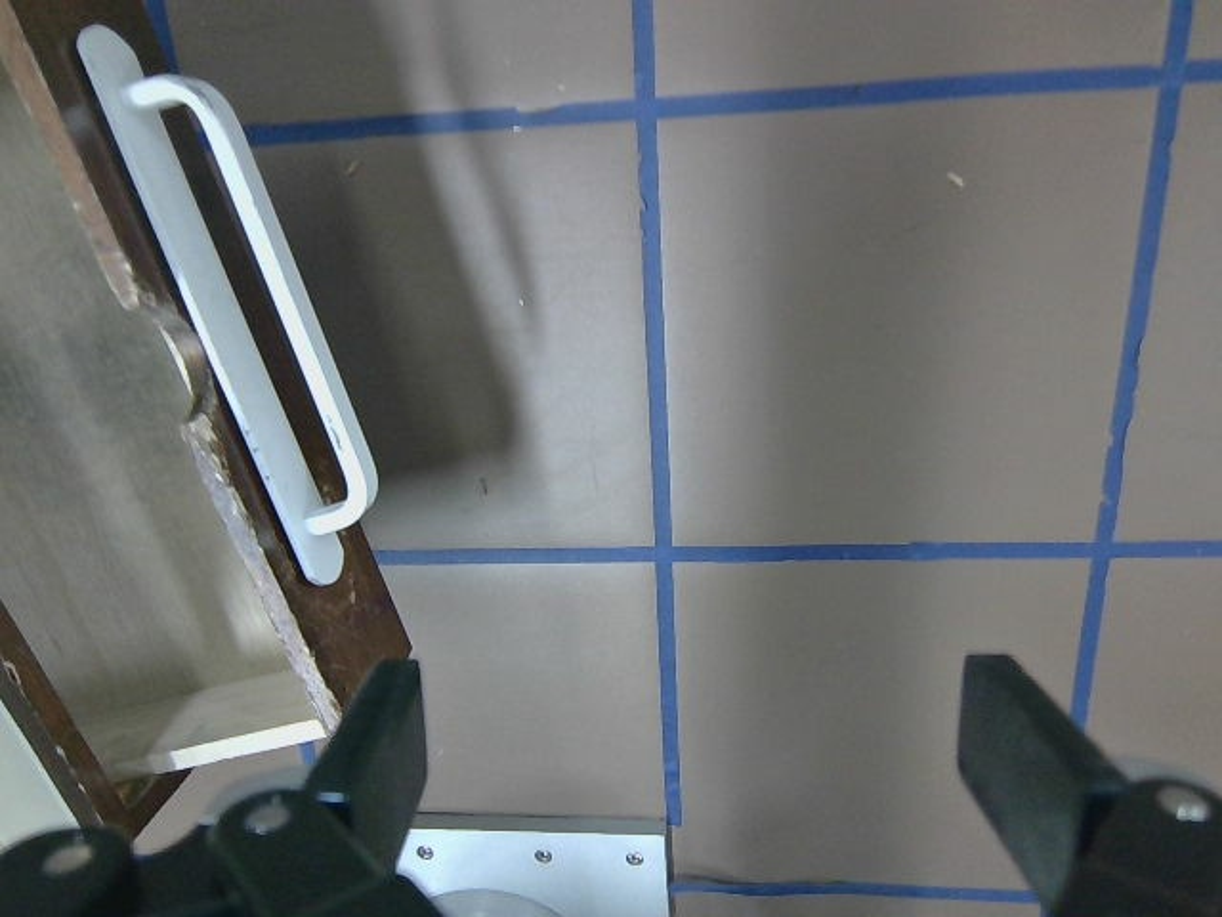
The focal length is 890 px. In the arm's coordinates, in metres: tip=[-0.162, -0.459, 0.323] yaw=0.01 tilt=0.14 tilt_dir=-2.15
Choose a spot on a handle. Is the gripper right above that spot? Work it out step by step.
Handle: at (294, 306)
Spot straight below the gripper: (711, 331)
Gap right in the image ≈ -0.144 m
Gap up in the image ≈ 0.039 m
Image right, in the arm's axes = (cos(yaw), sin(yaw)) = (cos(0.01), sin(0.01)) = (1.000, 0.010)
Image up, in the arm's axes = (-sin(yaw), cos(yaw)) = (-0.010, 1.000)
Move = gap right × image right + gap up × image up = -0.144 × (1.000, 0.010) + 0.039 × (-0.010, 1.000) = (-0.144, 0.038) m
Goal = tip + move = (-0.162, -0.459) + (-0.144, 0.038) = (-0.306, -0.421) m
Length of the move = √((-0.144)² + 0.038²) = 0.149 m
Lined up (within 0.02 m)? 0.149 ≥ 0.02, so no
